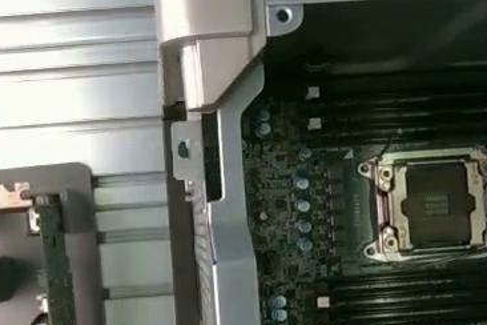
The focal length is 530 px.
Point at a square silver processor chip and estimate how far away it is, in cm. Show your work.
Pixel: (437, 196)
Edge pixels: (430, 150), (439, 256)
Size in pixels = sqrt((439 - 430)^2 + (256 - 150)^2) = 106 px
True size ≈ 7.2 cm
Depth = focal length * true size / size in pixels = 530 * 7.2 / 106 = 36.0 cm
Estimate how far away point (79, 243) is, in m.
0.365
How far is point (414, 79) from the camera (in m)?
0.354
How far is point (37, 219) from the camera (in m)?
0.288
